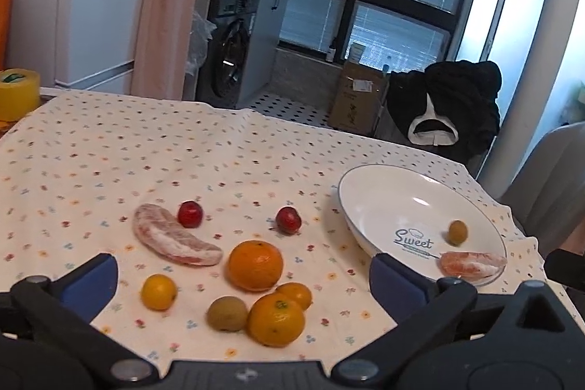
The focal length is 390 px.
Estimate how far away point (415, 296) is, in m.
0.100
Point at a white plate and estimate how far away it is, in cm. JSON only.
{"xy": [400, 213], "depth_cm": 43.4}
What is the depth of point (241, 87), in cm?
242.7
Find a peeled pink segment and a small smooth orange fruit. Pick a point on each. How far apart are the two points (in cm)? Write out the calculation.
Peeled pink segment: pixel (158, 229), depth: about 31.1 cm
Small smooth orange fruit: pixel (256, 262), depth: about 29.1 cm
Offset in the image plane: about 8.3 cm
Depth offset = 31.1 - 29.1 = 2.0 cm
Total distance = sqrt(offset in the image plane^2 + depth offset^2) = sqrt(8.3^2 + 2.0^2) = 8.5 cm
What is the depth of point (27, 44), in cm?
93.3
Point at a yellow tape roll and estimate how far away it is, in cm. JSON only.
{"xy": [11, 89], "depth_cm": 44.0}
